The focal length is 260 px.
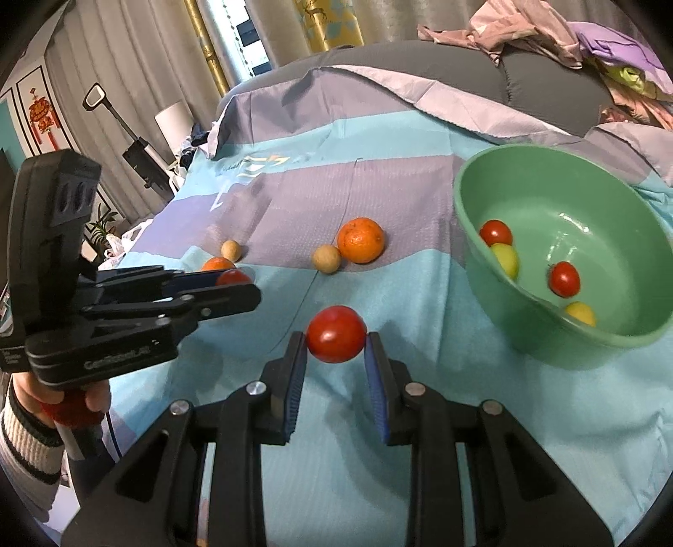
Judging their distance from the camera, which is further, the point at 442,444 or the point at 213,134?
the point at 213,134

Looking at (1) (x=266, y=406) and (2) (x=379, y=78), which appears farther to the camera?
(2) (x=379, y=78)

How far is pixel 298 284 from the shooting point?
24.4 centimetres

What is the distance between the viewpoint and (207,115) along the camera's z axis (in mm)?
1003

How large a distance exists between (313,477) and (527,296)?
0.484 feet

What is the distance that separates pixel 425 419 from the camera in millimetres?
62

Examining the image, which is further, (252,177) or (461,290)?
(252,177)

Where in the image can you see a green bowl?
(621,336)

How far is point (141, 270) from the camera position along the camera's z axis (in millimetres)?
146

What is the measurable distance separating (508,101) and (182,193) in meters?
0.769

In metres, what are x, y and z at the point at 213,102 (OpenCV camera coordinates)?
(-0.618, -0.858, 0.959)

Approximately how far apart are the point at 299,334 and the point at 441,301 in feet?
0.319

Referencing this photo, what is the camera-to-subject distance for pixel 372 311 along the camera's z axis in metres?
0.194

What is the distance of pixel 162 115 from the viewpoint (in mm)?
814

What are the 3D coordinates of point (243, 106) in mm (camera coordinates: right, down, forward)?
(-246, -439, 535)

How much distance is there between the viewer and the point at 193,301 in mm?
119

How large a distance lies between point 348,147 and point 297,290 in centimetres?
31.1

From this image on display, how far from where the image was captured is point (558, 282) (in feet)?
0.478
